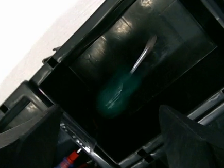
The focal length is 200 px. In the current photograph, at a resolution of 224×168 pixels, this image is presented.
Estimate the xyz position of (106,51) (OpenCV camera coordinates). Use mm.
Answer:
(-6, -37, 234)

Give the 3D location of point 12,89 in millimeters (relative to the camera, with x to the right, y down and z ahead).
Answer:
(-130, 7, 264)

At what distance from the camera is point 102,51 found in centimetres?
23.4

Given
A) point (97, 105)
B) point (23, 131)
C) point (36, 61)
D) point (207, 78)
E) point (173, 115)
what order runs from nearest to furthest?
point (23, 131) < point (173, 115) < point (207, 78) < point (97, 105) < point (36, 61)

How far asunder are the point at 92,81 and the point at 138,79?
0.056 m

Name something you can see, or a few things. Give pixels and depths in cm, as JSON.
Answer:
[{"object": "green-handled screwdriver", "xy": [122, 88], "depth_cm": 22.1}]

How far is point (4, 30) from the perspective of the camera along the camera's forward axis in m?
0.241

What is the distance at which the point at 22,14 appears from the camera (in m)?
0.233

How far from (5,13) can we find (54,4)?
0.062 metres

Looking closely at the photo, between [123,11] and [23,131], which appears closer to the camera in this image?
[23,131]

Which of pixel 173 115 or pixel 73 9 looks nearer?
pixel 173 115

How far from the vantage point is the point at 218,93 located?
160 millimetres

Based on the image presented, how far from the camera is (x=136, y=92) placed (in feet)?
0.803

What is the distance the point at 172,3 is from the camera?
21.2 cm

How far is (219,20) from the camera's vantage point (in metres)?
0.172

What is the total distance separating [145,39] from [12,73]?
0.563 feet

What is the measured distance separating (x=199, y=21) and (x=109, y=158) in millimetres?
165

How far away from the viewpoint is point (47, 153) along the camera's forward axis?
0.387ft
